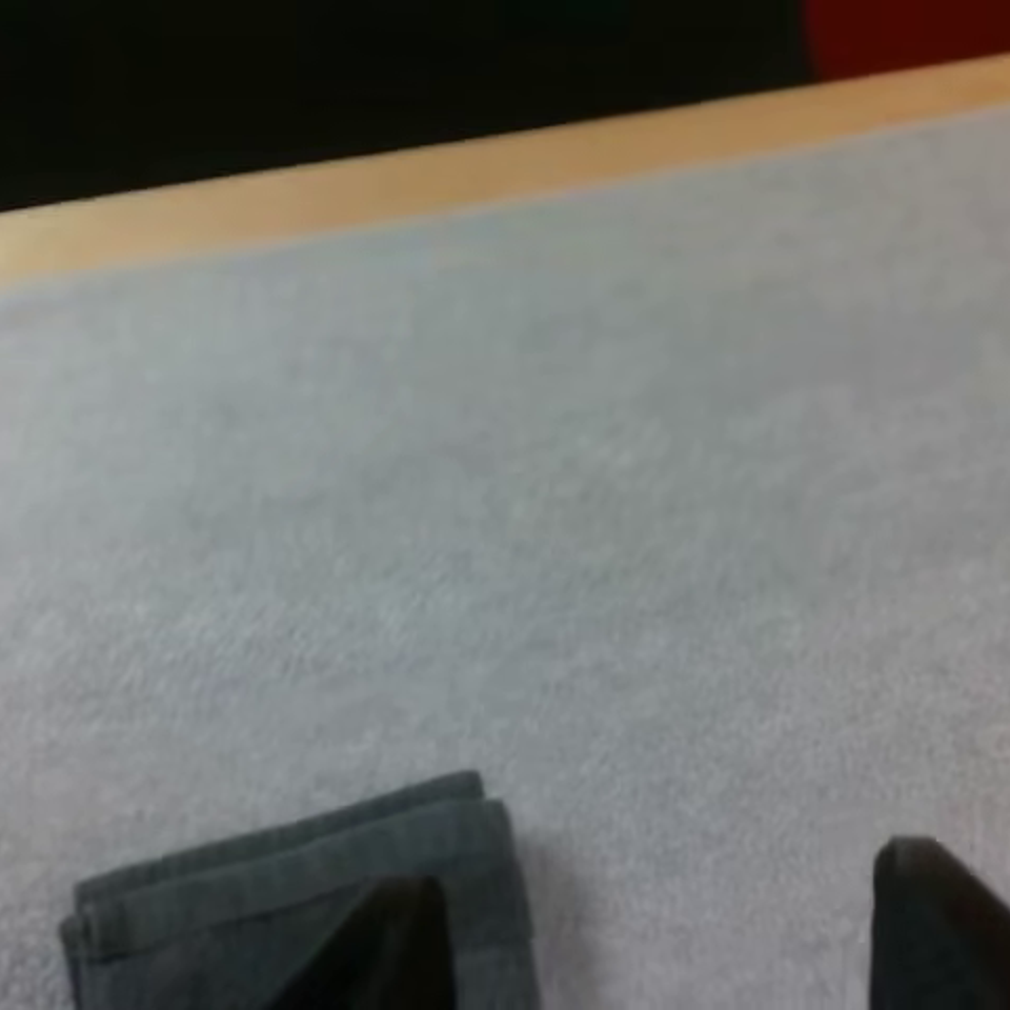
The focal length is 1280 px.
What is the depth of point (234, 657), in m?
0.41
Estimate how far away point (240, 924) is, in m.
0.35
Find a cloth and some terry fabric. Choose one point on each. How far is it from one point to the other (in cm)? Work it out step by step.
Cloth: at (209, 926), depth ~ 34.9 cm
Terry fabric: at (764, 510), depth ~ 44.1 cm
Difference in the image plane ~ 19.9 cm
Depth difference = 44.1 - 34.9 = 9.2 cm
Distance = sqrt(difference in the image plane**2 + depth difference**2) = sqrt(19.9**2 + 9.2**2) = 21.9 cm
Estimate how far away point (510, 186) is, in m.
0.49
